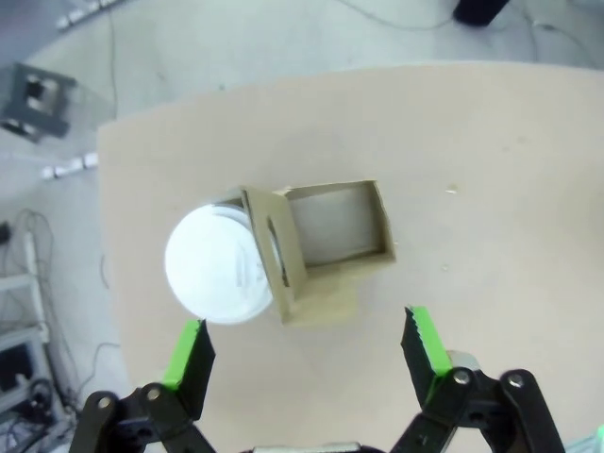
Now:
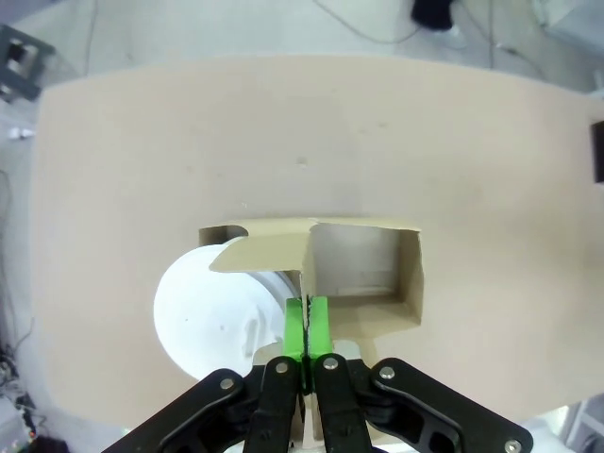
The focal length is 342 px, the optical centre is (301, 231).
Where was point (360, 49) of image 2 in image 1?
[406, 41]
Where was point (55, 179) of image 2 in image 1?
[136, 233]
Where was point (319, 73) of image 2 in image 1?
[445, 80]
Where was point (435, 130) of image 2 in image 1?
[561, 135]
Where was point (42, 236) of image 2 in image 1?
[130, 301]
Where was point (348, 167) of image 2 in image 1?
[493, 184]
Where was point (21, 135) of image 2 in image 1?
[54, 174]
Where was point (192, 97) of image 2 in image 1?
[306, 118]
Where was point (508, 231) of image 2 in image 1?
out of view
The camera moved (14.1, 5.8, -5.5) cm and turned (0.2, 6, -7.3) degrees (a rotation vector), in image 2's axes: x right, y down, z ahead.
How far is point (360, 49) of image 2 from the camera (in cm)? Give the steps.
Same point in image 1: (406, 41)
Lens distortion: too large to triangulate
Estimated depth ~ 129.0 cm
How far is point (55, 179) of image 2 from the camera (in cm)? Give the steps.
Same point in image 1: (136, 233)
Lens distortion: too large to triangulate
Estimated depth ~ 46.4 cm
